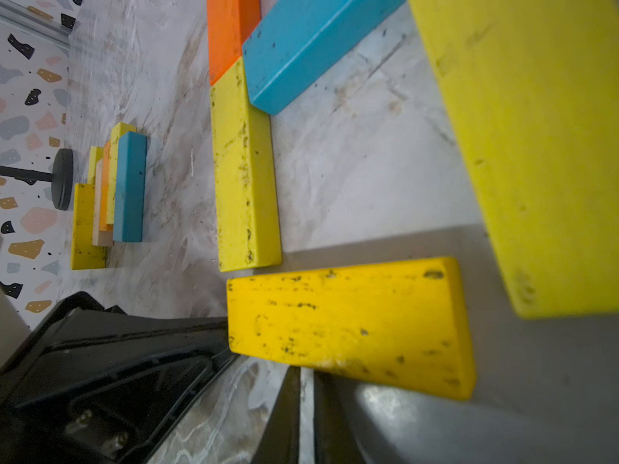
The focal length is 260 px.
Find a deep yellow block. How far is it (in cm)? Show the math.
Position in the image: (250, 247)
Edges: (237, 60), (250, 267)
Span in pixels = √((250 − 237)² + (267 − 60)²) = 207 px
Actual span ≈ 8.8 cm
Distance from the camera = focal length × actual span ÷ span in pixels = 260 × 8.8 ÷ 207 = 11.1 cm
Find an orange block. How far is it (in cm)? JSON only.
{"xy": [234, 16], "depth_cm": 12.3}
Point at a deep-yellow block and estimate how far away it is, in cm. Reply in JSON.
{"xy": [121, 128], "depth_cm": 24.3}
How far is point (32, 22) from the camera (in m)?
0.579
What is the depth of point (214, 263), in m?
0.150
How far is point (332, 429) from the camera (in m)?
0.065
